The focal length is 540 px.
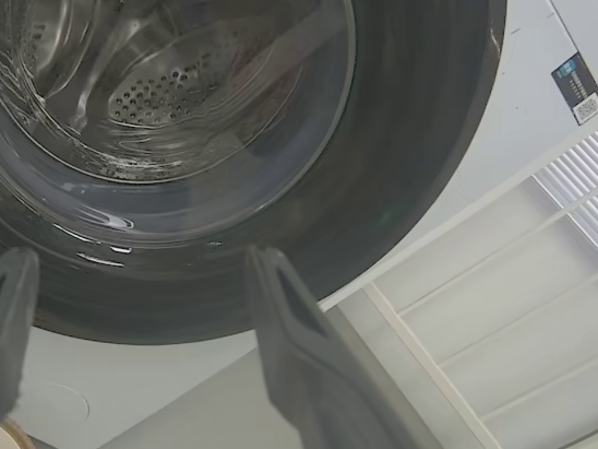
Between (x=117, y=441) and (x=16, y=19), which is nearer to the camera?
(x=16, y=19)

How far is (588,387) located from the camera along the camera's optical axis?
187.2cm

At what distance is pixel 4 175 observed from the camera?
42.3cm

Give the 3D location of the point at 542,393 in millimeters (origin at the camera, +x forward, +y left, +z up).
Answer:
(1920, -745, -535)

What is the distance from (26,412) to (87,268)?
0.28 m

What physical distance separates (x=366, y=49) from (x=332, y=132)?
0.07 m

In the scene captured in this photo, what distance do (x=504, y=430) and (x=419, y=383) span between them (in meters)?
0.28

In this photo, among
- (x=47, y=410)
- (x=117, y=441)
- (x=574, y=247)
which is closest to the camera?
(x=47, y=410)

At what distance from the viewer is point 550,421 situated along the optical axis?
1903mm

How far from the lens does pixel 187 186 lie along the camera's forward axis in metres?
0.52

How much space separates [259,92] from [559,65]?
0.795 ft

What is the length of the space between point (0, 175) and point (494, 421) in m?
1.90

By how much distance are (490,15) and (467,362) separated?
1773mm

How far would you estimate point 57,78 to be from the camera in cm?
42.6

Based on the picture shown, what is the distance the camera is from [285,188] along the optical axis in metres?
0.49

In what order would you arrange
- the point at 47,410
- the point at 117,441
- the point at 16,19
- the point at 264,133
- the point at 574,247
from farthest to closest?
the point at 574,247 > the point at 117,441 > the point at 47,410 > the point at 264,133 > the point at 16,19

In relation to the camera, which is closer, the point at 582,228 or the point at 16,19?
the point at 16,19

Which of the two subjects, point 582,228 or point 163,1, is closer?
point 163,1

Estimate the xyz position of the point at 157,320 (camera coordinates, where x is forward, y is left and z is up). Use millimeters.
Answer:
(494, 131, -92)

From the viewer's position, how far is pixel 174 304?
49.3 cm

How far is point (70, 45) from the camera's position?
0.41m

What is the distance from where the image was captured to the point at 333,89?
44.9 centimetres

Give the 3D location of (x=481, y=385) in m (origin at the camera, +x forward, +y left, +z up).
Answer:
(1.987, -0.588, -0.537)
